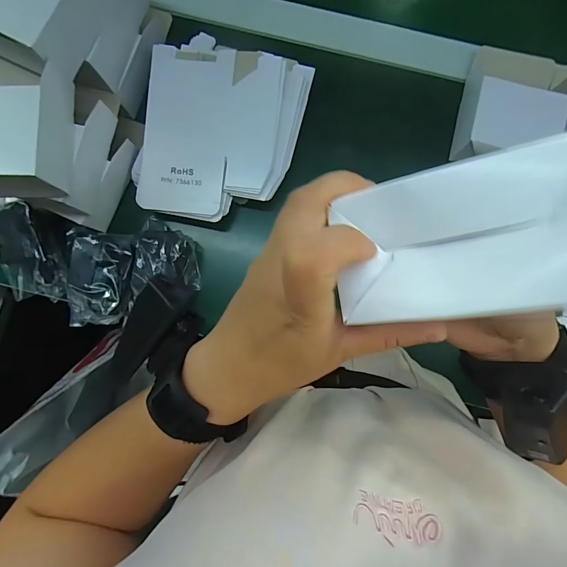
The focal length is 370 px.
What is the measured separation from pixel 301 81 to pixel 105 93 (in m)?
0.222

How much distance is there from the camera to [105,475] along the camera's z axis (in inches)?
9.30

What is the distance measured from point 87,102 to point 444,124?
425 mm

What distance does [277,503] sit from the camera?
16.3 centimetres

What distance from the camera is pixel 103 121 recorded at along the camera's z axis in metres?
0.397

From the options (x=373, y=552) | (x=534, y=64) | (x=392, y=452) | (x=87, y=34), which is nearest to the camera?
(x=373, y=552)

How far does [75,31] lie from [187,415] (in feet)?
1.210

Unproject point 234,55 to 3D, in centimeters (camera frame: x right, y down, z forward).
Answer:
(-5.7, -26.7, 43.0)

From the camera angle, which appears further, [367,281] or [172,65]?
[172,65]

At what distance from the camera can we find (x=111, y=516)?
222 mm

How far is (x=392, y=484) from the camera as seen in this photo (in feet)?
0.585

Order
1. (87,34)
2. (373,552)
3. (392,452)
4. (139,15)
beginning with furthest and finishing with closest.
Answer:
(139,15) → (87,34) → (392,452) → (373,552)

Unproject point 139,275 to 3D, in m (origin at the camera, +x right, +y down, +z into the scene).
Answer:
(-0.170, -0.010, 0.436)

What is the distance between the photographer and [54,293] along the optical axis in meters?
0.470

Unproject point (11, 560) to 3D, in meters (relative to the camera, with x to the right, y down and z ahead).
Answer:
(-0.163, 0.166, 0.220)

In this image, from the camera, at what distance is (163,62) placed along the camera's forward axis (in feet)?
1.411

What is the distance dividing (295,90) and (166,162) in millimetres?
174

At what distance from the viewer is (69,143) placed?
0.363 metres

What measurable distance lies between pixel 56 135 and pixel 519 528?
1.416 feet

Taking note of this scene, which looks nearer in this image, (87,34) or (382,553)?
(382,553)

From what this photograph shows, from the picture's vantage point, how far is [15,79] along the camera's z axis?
1.232ft

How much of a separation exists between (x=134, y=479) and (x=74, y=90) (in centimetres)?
36.4
